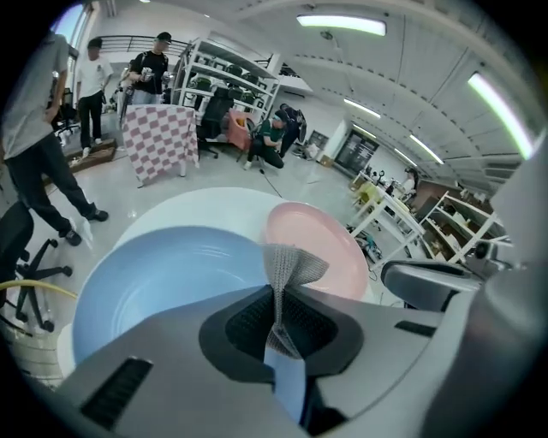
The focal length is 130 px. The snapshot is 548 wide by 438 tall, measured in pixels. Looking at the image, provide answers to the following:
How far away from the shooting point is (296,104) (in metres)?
4.180

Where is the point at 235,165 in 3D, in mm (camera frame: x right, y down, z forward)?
(-636, -896, 1940)

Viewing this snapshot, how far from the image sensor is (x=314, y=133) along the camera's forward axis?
14.867 feet

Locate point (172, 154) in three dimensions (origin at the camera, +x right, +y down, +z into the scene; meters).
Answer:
(-1.006, -0.655, 0.988)

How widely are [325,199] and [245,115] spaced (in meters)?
2.259

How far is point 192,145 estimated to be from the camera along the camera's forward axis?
42.32 inches

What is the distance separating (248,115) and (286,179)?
4.947ft

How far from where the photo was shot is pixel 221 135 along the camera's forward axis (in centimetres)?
210.6

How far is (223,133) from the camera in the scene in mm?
1994

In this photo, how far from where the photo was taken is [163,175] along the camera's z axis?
1148 mm

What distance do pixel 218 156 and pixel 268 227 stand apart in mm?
2263

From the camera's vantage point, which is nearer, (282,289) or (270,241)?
(282,289)

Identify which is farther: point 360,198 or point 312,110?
point 312,110

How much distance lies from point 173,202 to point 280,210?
0.220 m

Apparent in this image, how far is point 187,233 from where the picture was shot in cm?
13.8

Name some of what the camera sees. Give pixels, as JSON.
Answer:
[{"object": "cloth", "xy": [287, 267]}, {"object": "blue plate", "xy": [163, 278]}]

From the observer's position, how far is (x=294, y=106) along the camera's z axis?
425.0cm
